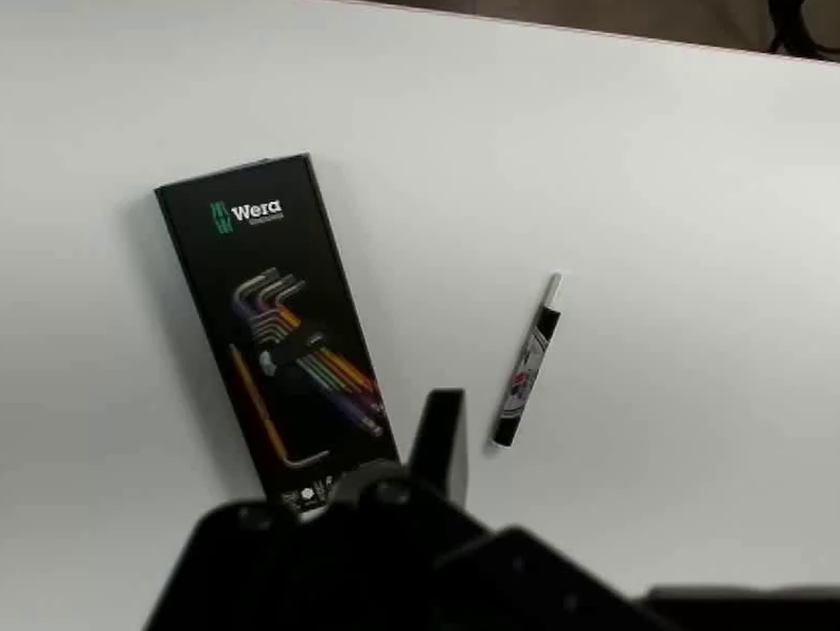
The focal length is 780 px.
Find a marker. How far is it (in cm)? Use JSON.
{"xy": [541, 333], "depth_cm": 60.5}
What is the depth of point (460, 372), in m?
0.60
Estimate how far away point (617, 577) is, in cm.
69.0
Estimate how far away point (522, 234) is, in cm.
58.5
